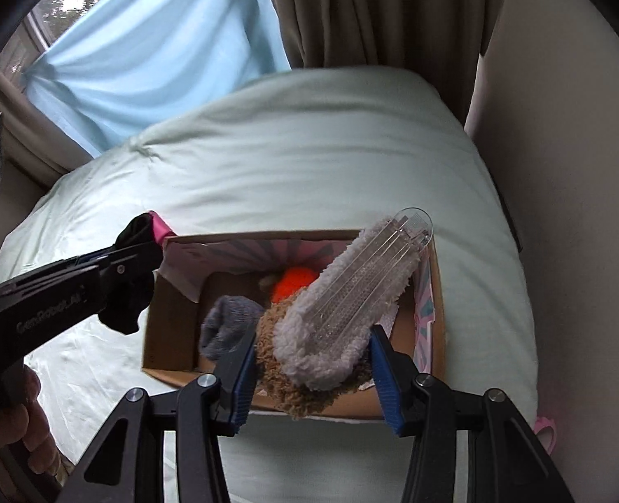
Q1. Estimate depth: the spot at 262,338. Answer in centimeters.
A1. 10.5 cm

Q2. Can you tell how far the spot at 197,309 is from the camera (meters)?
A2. 0.305 m

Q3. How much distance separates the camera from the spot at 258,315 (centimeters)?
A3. 24.5 cm

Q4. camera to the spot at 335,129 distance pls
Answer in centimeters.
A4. 41.3 cm

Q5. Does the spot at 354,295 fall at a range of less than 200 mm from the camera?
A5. yes

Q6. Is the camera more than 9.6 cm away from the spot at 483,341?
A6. yes

